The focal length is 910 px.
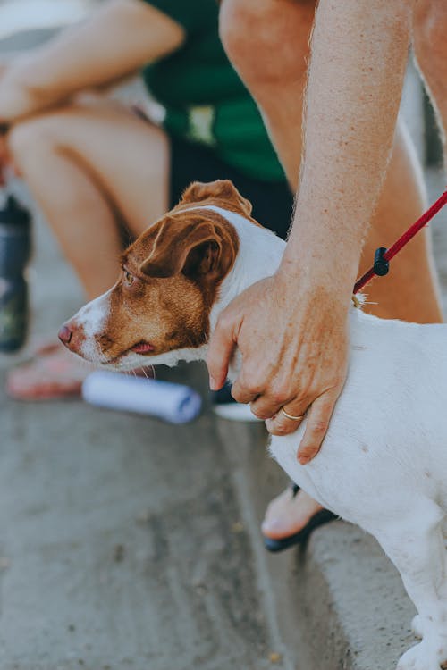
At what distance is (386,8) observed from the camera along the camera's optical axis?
143 cm

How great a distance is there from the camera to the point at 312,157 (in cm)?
150

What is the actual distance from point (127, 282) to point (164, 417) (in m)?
1.67

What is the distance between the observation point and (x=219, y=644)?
2184mm

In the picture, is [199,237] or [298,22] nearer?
[199,237]

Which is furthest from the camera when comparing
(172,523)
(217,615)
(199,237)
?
(172,523)

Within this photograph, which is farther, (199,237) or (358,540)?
(358,540)

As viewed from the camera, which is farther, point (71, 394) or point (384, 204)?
point (71, 394)

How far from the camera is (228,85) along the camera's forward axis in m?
3.01

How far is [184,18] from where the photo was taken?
3.01 metres

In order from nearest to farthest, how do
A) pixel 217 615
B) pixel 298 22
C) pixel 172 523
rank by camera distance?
pixel 298 22, pixel 217 615, pixel 172 523

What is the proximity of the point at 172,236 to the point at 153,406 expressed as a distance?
1.85m

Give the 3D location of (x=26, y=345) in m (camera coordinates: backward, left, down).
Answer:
(-3.89, 0.84, 0.04)

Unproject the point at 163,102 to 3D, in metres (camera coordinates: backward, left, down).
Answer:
(-3.30, 0.22, -0.84)

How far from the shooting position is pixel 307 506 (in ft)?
6.96

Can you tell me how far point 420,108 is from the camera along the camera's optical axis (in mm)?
4406

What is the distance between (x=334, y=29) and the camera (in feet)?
4.77

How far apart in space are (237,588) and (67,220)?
5.16ft

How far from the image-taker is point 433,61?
186cm

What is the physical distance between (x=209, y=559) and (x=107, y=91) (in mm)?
1914

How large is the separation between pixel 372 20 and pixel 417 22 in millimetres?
493

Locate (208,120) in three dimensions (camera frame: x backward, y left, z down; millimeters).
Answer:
(-3094, 50, -730)

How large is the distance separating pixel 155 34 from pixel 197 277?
1731 mm
